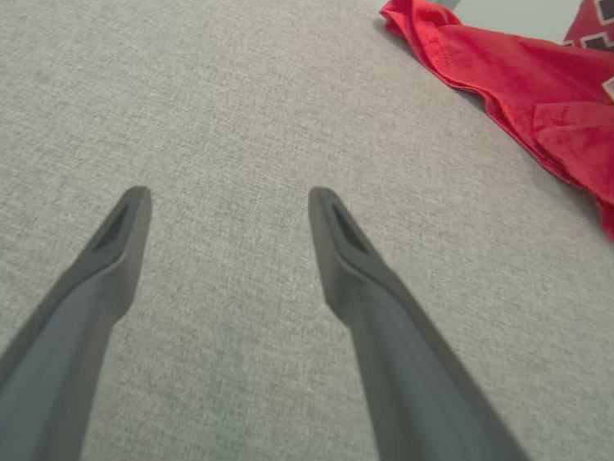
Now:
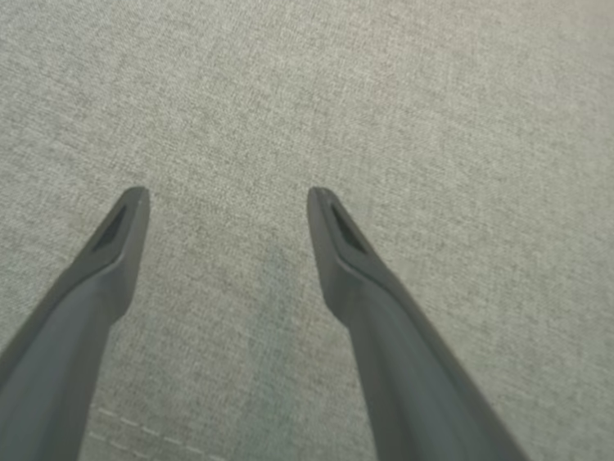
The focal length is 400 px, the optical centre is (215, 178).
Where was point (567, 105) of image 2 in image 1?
[452, 193]
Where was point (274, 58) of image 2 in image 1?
[198, 168]
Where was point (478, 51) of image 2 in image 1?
[375, 150]
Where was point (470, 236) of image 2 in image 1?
hidden
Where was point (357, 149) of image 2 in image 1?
[270, 247]
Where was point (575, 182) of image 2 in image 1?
[459, 262]
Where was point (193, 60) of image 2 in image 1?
[127, 174]
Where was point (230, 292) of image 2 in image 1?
[157, 390]
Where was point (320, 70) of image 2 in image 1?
[238, 177]
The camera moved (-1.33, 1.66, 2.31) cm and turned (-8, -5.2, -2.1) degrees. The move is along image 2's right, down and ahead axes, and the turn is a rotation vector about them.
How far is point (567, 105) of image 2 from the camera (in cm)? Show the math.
Same point in image 1: (452, 193)
Lens distortion: too large to triangulate
Depth by eye ≈ 17.0 cm
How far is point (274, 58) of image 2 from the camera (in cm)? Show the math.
Same point in image 1: (198, 168)
Lens distortion: small
Corrected for the turn = (198, 168) rotated by (8, 5.2, 2.1) degrees = (236, 112)
Shift in y = 112 - 58 = 54 px
Pixels from centre = 112 - 178 = -66 px
Depth = (focal length * move down - pixels from centre * move ahead) / shift = (400 * 1.66 - (-66) * 2.31) / 54 = (664 - (-152.46)) / 54 = 816.46 / 54 = 15.1 cm
